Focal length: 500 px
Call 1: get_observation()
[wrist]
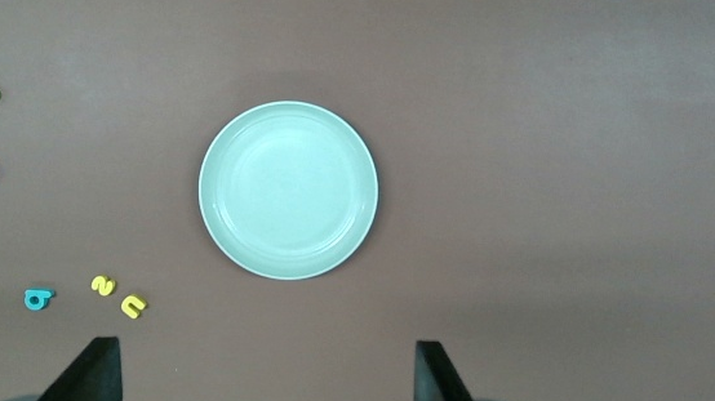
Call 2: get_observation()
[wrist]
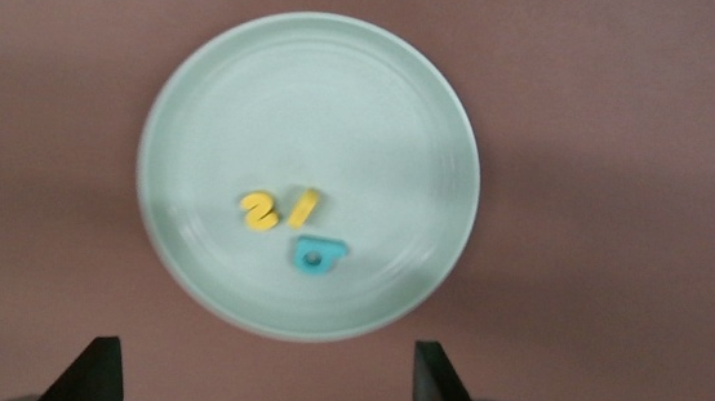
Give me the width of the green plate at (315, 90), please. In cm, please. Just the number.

20.0

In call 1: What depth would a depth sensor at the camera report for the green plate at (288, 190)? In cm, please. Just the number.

57.4

